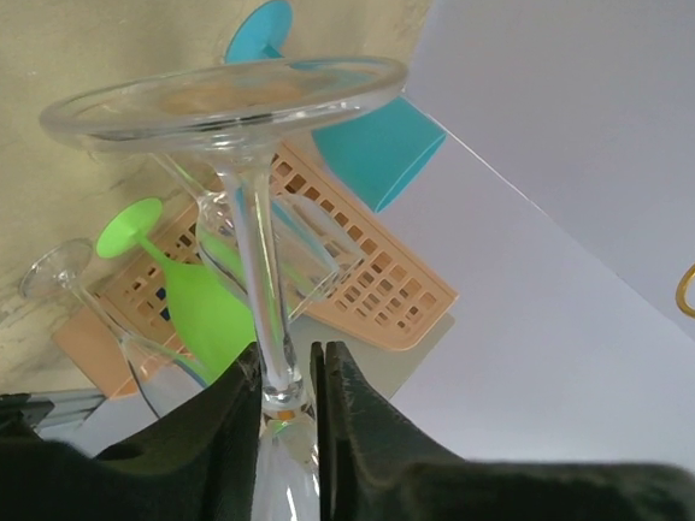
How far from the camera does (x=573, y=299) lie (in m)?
0.94

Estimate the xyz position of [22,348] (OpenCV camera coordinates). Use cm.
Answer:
(-30.8, 8.3, 47.3)

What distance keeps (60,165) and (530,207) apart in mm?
831

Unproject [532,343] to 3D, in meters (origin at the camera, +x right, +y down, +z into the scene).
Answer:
(0.323, 0.145, 0.914)

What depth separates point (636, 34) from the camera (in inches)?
22.70

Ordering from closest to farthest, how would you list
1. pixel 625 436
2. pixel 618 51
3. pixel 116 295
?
pixel 116 295
pixel 618 51
pixel 625 436

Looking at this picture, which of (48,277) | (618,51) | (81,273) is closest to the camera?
(48,277)

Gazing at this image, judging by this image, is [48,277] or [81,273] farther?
[81,273]

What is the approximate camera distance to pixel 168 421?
8.9 cm

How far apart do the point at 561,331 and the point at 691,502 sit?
0.96 m

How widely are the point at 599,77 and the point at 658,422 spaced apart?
0.60 m

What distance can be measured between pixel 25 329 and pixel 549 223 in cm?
85.1

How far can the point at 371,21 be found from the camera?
0.58 meters

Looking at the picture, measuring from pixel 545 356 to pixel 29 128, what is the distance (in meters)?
0.85

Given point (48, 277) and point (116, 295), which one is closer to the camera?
point (48, 277)

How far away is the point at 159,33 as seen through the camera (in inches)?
12.43

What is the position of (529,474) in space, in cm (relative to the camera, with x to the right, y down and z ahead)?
(1.2, 1.4, 3.4)

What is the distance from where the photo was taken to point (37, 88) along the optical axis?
10.65 inches

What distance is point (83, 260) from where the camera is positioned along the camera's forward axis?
0.44 m

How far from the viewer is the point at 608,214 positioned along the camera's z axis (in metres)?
0.85

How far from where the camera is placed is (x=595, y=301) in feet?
3.09

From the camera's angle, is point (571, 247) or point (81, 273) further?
point (571, 247)

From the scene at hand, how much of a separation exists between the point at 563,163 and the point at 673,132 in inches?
7.60
